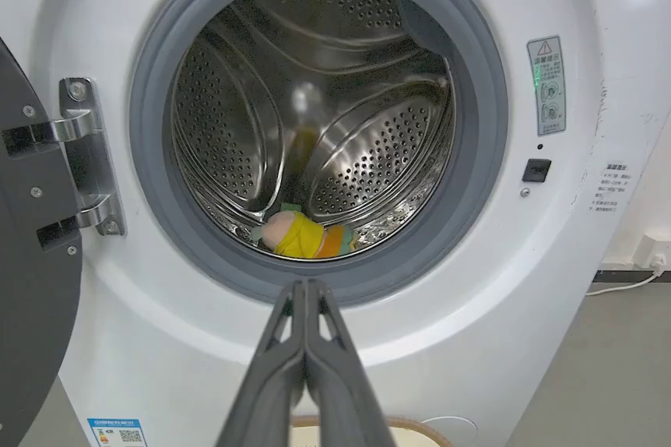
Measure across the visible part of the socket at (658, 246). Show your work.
Actual size ~ 10.3 cm
Edges: (649, 268), (665, 232)
Size in the image = sqrt((665 - 649)**2 + (268 - 232)**2) = 39 px
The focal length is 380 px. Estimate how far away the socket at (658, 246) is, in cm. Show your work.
Depth = focal length * actual size / size in the image = 380 * 10.3 / 39 = 100.4 cm
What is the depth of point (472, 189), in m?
0.369
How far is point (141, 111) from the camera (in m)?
0.323
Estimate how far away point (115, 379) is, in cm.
46.5
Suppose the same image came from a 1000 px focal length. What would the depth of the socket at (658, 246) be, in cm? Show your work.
Depth = focal length * actual size / size in the image = 1000 * 10.3 / 39 = 264.1 cm
